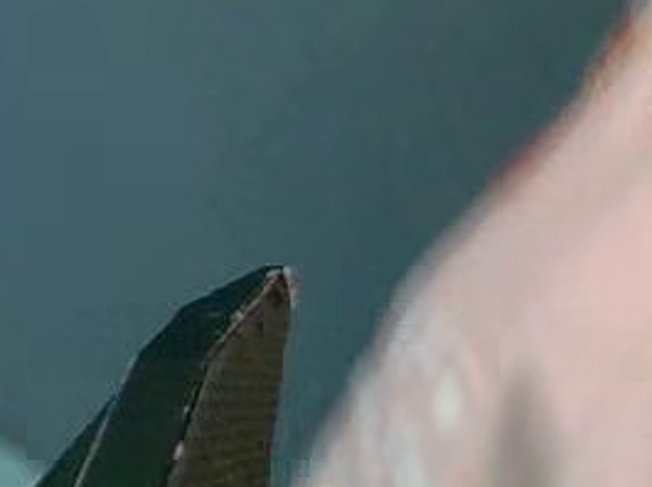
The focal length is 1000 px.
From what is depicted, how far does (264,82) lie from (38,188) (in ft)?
0.293

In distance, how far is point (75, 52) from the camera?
36.2cm

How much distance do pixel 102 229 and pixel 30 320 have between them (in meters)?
0.041

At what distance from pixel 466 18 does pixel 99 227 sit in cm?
16.9

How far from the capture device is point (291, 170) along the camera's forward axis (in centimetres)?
40.5

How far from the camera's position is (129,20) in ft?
1.198

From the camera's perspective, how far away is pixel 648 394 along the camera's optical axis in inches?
6.53

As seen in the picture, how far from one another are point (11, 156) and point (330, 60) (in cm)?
12.1

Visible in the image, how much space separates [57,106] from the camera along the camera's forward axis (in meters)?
0.366

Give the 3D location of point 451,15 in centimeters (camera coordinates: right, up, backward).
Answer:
(5.3, 9.6, -41.1)

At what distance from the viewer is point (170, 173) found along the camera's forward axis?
0.387 meters

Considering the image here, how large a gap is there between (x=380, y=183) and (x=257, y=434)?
32.5cm

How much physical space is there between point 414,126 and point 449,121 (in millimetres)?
16

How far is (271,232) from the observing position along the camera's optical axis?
40.9 cm

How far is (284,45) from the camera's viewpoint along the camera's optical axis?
0.388m

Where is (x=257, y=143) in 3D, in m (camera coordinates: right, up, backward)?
(-0.026, 0.039, -0.396)

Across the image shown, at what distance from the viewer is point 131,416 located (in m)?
0.085

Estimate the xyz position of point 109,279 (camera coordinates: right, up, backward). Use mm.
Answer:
(-79, -12, -392)
